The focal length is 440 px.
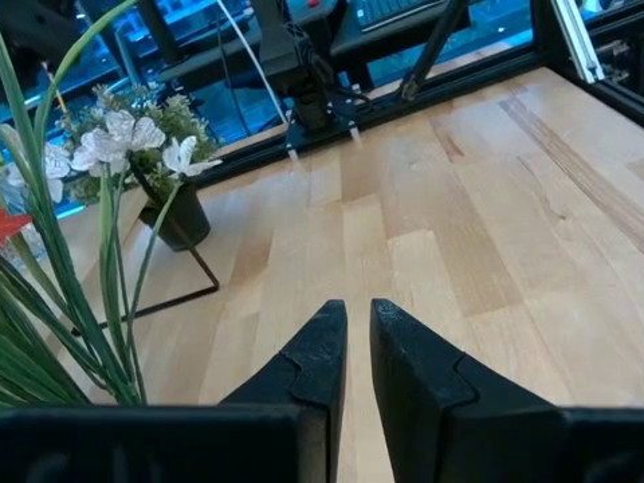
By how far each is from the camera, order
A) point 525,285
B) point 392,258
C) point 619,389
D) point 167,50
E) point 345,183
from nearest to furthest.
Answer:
point 619,389 → point 525,285 → point 392,258 → point 345,183 → point 167,50

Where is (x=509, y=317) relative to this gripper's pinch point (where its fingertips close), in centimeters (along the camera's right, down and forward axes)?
(13.5, 3.8, 22.4)

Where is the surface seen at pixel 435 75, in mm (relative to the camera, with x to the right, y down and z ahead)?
(188, -275, 723)

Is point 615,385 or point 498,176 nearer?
point 615,385

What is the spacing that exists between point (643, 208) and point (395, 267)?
0.217 meters

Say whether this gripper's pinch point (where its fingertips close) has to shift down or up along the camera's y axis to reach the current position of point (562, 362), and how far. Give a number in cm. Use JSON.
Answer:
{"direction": "down", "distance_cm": 6.1}

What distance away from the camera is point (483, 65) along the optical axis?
0.691 meters

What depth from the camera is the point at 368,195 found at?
553 millimetres

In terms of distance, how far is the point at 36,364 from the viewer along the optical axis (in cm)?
19.4

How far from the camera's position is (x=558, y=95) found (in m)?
0.573

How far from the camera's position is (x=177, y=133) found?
53.3cm

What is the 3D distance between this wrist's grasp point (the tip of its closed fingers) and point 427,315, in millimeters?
270

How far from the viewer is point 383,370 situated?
95mm

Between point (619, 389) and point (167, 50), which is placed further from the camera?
point (167, 50)

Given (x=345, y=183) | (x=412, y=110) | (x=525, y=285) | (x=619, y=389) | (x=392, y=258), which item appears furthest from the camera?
(x=412, y=110)

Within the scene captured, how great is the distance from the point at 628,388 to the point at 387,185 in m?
0.349

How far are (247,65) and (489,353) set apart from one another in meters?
0.871

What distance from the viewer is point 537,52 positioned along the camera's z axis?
2.118ft

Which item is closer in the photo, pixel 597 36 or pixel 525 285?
pixel 525 285

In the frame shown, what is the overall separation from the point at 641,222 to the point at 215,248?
18.62 inches

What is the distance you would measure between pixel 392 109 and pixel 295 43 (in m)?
0.180

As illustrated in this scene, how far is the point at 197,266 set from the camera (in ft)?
1.878

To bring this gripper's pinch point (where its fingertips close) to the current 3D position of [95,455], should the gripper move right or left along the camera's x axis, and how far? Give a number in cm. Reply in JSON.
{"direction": "left", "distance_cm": 2.8}

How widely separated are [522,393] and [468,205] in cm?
42.0

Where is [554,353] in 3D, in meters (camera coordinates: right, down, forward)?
(0.160, 0.077, 0.297)

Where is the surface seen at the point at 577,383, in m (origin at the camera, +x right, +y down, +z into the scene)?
(0.163, 0.090, 0.276)

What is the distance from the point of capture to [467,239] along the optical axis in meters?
0.420
